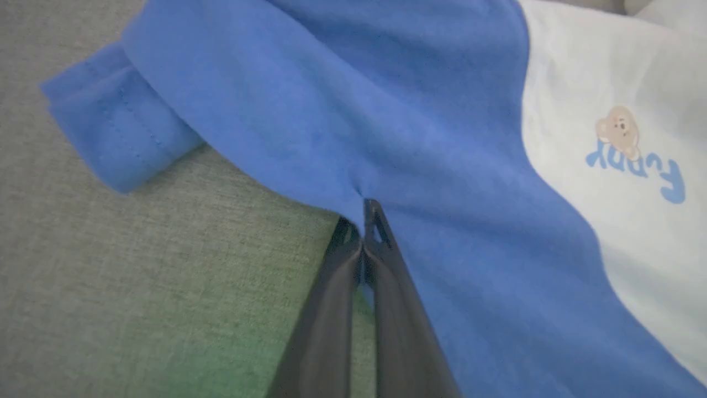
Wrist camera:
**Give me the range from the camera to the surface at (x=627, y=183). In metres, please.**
0.137 m

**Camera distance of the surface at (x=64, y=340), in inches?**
3.7 in

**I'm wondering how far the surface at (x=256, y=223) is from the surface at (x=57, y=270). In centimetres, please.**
7.8 cm

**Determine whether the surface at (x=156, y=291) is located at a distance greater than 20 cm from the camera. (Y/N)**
N

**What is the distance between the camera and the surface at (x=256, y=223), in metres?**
0.110 m

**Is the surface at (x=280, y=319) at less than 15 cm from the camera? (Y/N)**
Y

